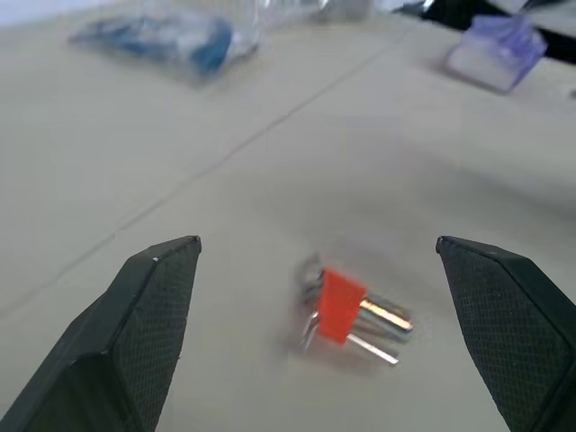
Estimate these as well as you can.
Q1. Work out how far the holder @ [340, 306] is from the camera's viewpoint.
A1. The camera is separated from the holder @ [340, 306] by 19.2 cm.

Q2. Tell me which of point [213, 102] and point [535, 292] sits nearer to the lens.
A2. Of point [213, 102] and point [535, 292], the shallower in depth is point [535, 292].

Q3. Guess how far point [130, 409] is from the lens.
A3. In camera coordinates, point [130, 409] has a depth of 6.1 cm.

